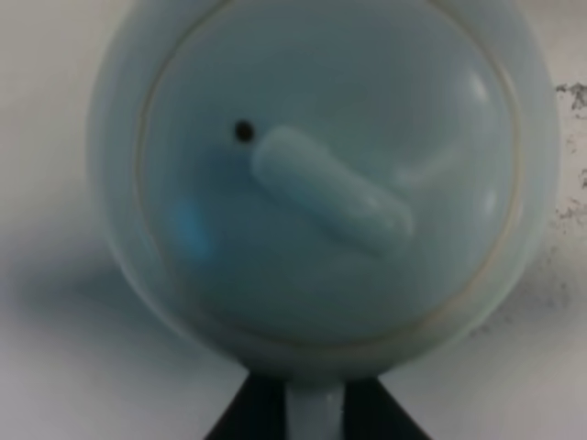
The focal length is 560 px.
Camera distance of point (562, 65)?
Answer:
0.139 m
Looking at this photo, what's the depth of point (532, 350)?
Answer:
0.156 m
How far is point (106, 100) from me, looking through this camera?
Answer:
0.144 m
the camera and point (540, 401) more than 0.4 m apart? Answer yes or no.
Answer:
no
